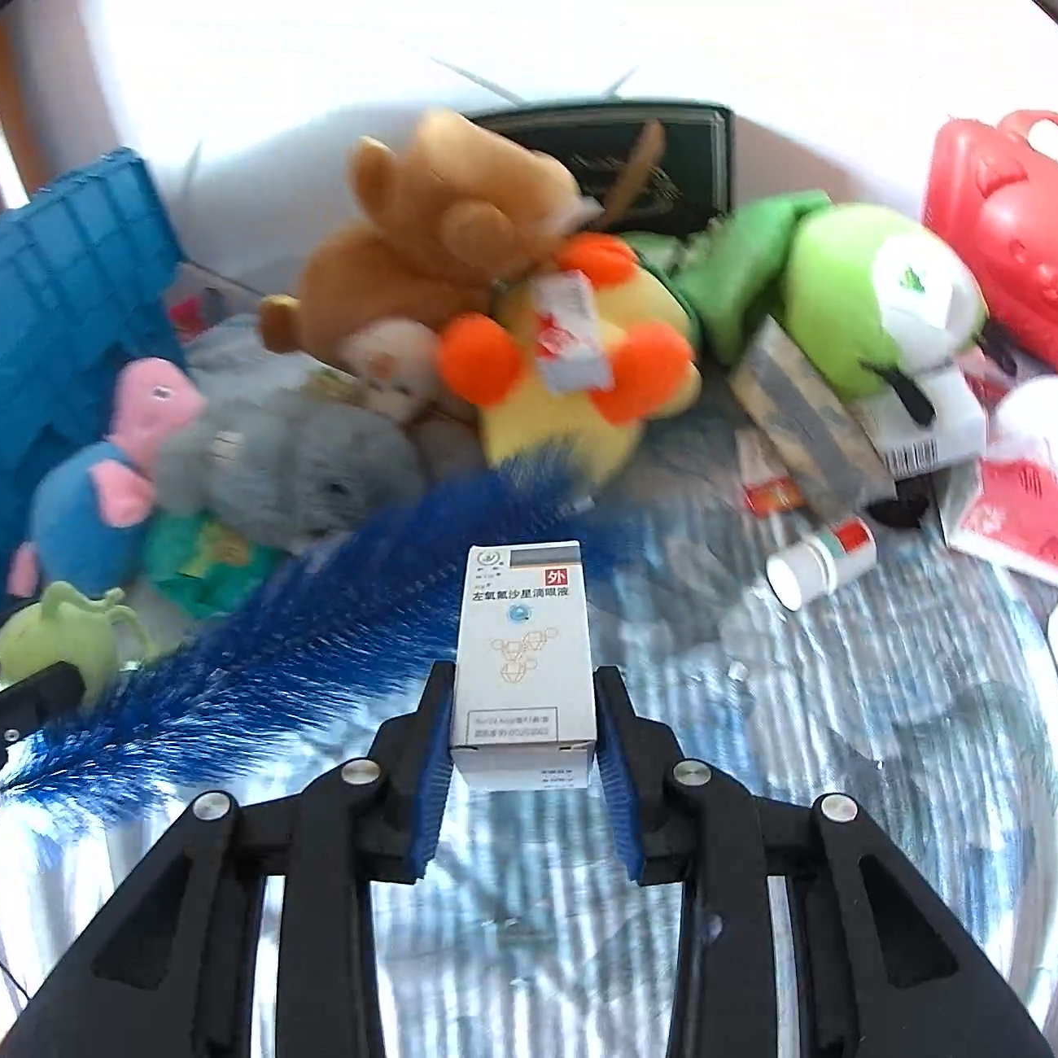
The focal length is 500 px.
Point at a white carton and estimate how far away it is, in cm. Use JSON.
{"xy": [523, 729], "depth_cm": 9.8}
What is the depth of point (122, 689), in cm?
13.2
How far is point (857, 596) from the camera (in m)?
0.20
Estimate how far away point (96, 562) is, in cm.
25.0
